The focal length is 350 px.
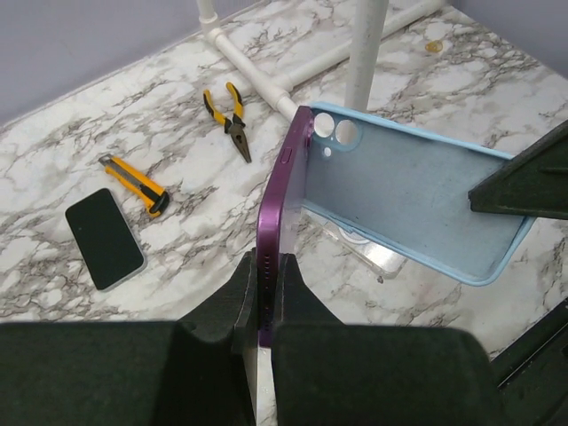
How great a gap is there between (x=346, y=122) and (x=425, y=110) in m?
0.39

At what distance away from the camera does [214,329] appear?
0.07 metres

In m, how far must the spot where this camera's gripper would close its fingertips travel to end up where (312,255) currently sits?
0.30

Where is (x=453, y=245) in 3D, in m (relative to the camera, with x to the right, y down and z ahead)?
(0.100, 0.017, 0.208)

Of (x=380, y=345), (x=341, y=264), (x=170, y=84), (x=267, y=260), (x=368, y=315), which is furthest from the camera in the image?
(x=170, y=84)

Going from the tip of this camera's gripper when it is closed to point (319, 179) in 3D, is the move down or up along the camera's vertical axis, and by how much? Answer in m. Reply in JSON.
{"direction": "up", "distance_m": 0.044}

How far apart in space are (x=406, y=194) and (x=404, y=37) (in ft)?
1.72

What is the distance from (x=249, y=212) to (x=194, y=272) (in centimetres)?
10.8

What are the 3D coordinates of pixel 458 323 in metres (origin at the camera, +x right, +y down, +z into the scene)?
(0.197, 0.122, 0.398)

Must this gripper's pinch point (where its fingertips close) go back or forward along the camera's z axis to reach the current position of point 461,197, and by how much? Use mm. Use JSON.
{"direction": "forward", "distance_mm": 50}

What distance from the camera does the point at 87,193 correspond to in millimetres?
515

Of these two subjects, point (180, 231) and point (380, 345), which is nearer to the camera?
point (380, 345)

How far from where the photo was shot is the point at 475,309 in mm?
403

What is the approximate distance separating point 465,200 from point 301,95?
0.43 m

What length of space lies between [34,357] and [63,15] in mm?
682

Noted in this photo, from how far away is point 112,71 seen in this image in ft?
2.09

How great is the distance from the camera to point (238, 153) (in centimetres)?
52.7

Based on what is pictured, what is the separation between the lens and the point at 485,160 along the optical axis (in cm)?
18.9

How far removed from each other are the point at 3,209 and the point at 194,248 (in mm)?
309

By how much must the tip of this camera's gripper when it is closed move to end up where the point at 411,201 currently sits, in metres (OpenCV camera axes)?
(0.084, -0.028, 0.066)

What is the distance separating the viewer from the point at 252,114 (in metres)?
0.56

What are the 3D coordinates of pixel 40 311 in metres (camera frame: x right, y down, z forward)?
(-0.315, 0.120, 0.439)

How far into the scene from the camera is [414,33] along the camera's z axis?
62.0 cm

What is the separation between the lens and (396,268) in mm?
431

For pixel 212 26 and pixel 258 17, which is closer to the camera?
pixel 212 26

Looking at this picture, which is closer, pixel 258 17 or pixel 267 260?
pixel 267 260

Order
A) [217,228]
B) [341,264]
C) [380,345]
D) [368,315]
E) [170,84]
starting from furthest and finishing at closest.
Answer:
[170,84] > [217,228] > [341,264] > [368,315] > [380,345]
